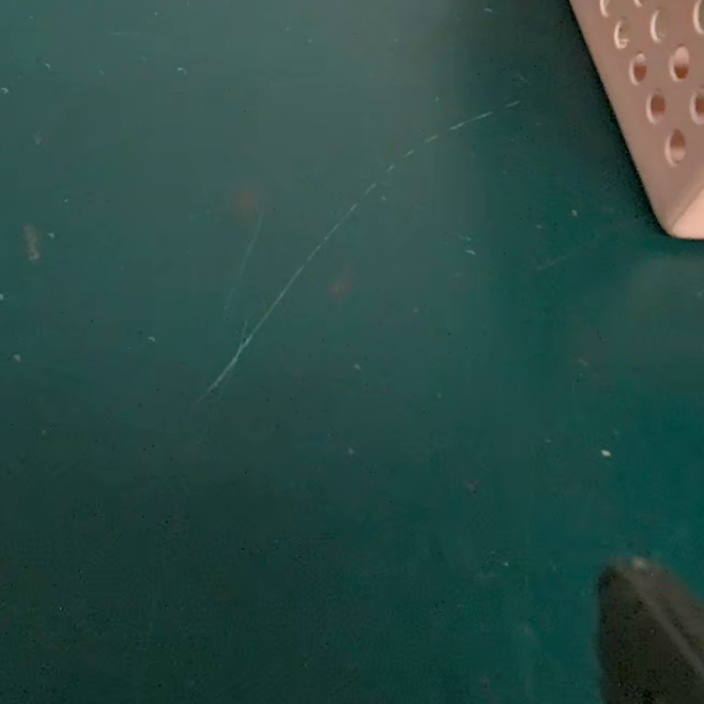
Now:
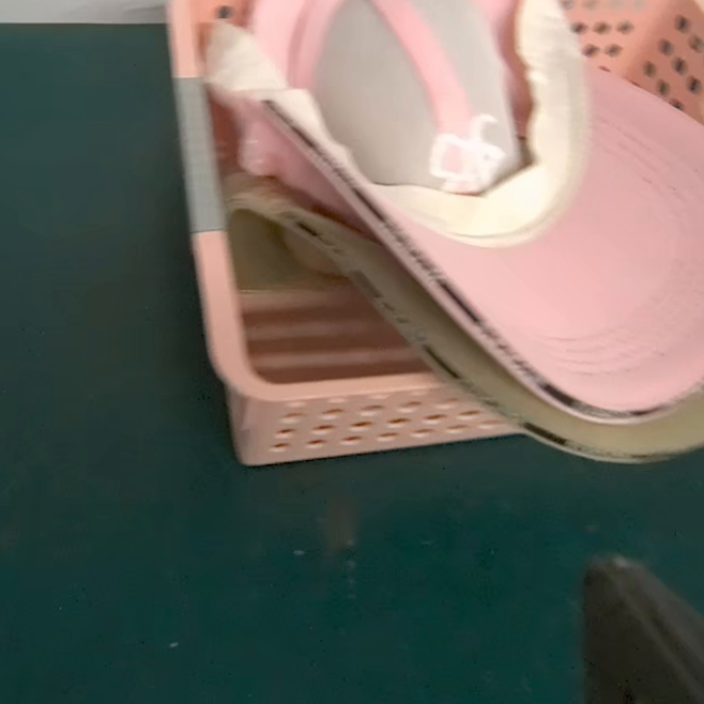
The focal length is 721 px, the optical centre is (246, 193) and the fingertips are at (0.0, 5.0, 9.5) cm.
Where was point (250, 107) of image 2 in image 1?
out of view
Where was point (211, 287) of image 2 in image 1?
out of view
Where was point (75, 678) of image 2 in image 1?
[465, 473]
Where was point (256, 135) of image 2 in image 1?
out of view
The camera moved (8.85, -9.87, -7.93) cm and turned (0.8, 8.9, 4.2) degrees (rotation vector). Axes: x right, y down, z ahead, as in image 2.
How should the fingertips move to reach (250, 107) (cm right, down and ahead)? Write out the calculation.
Match in image 1: out of view, so can't triangulate
Depth by eye ≈ 29.8 cm
Right of the camera ≈ 0.2 cm
Down from the camera ≈ -3.3 cm
Offset = (right, down, depth) - fingertips = (0.2, -3.3, 29.8) - (0.0, 5.0, 9.5) = (0.2, -8.3, 20.3) cm
Would closing now pinch that exact spot? no
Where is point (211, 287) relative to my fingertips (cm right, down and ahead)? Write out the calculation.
Match in image 1: out of view, so can't triangulate
Depth by eye ≈ 25.7 cm
Right of the camera ≈ -1.3 cm
Down from the camera ≈ 3.1 cm
Offset = (right, down, depth) - fingertips = (-1.3, 3.1, 25.7) - (0.0, 5.0, 9.5) = (-1.3, -1.9, 16.2) cm
Would closing now pinch that exact spot? no
